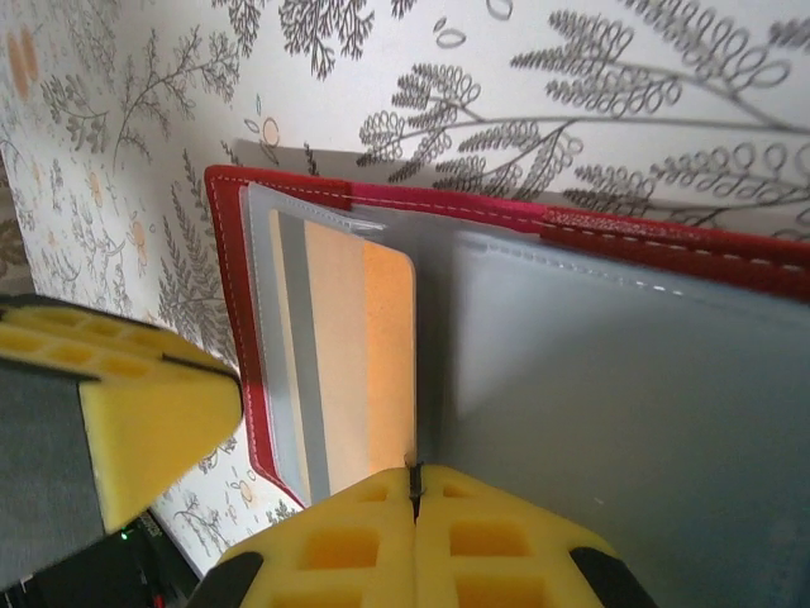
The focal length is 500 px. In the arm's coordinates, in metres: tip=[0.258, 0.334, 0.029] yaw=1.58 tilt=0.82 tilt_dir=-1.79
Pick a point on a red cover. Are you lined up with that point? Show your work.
Red cover: at (754, 262)
Spot straight below the gripper: (453, 467)
Error right in the image ≈ 0.045 m
Error up in the image ≈ 0.047 m
Image right, in the arm's axes = (cos(yaw), sin(yaw)) = (cos(1.58), sin(1.58)) = (-0.009, 1.000)
Image up, in the arm's axes = (-sin(yaw), cos(yaw)) = (-1.000, -0.009)
Move = error right * image right + error up * image up = 0.045 * (-0.009, 1.000) + 0.047 * (-1.000, -0.009) = (-0.047, 0.045) m
Target = tip + move = (0.258, 0.334) + (-0.047, 0.045) = (0.211, 0.379) m
Length of the move = sqrt((-0.047)^2 + 0.045^2) = 0.065 m
Lined up (within 0.02 m)? 0.065 >= 0.02, so no
